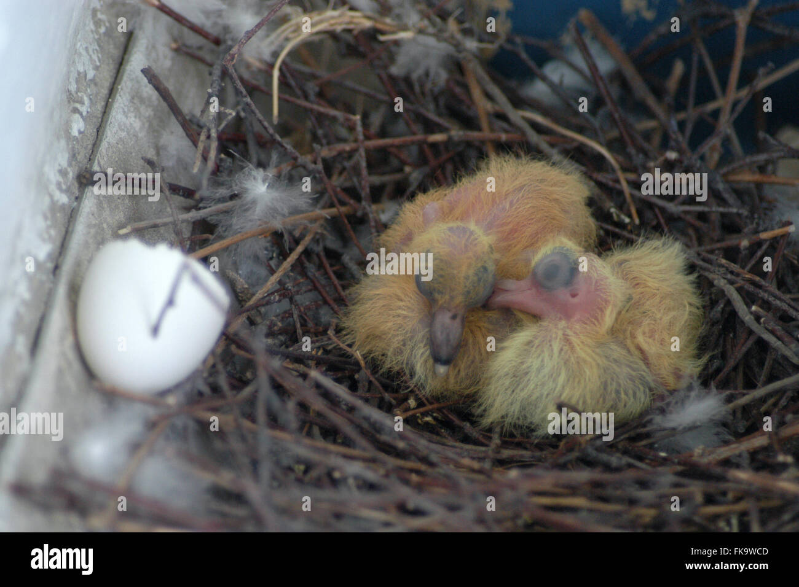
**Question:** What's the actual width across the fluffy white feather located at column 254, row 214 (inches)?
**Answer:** 1 inch

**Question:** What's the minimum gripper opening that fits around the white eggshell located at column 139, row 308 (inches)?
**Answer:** 1 inch

